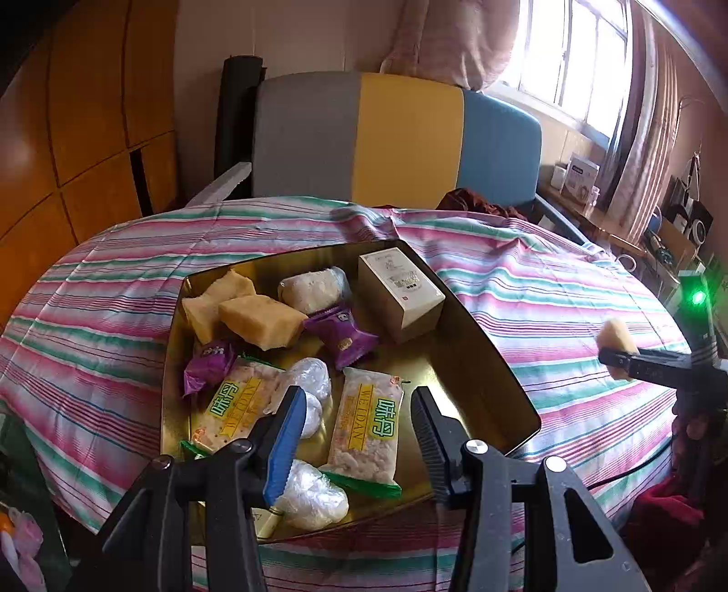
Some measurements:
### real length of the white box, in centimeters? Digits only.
11

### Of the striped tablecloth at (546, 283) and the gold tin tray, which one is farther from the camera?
striped tablecloth

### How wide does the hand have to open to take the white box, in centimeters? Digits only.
7

